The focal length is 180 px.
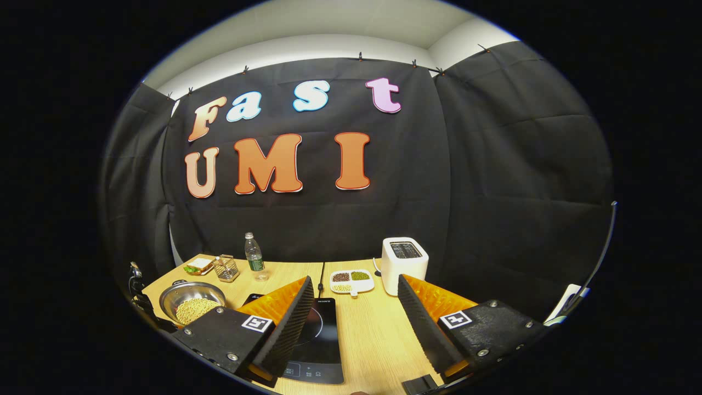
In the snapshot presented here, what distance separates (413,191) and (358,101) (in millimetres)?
605

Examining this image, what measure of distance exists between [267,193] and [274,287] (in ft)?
1.615

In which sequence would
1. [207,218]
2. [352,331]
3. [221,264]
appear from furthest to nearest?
[207,218], [221,264], [352,331]

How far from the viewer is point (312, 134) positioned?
775 mm

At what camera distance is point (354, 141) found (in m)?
0.804

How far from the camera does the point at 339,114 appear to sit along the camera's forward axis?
780mm

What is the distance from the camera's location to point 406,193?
2.804 ft

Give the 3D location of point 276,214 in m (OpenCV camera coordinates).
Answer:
(-0.374, 0.076, 0.800)

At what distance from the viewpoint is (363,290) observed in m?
0.517

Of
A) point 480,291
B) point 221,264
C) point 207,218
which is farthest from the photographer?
point 207,218

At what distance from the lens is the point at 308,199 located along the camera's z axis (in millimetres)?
811

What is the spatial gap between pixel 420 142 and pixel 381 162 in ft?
0.868

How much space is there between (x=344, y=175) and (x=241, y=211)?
56.7 cm

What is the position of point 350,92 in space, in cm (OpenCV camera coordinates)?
(-1.4, -66.0, 77.7)

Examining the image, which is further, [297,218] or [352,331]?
[297,218]

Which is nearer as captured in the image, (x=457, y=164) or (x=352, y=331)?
(x=352, y=331)

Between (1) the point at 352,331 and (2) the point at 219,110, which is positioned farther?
(2) the point at 219,110

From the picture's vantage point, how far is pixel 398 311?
39.7 centimetres

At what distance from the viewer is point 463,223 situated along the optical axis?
77.8 centimetres

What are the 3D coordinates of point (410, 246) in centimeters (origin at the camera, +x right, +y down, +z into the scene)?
(19.1, 17.2, 54.5)

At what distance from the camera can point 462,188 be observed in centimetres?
78.4

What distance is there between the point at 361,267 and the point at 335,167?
0.529m

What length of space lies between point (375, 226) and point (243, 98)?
1.128 metres
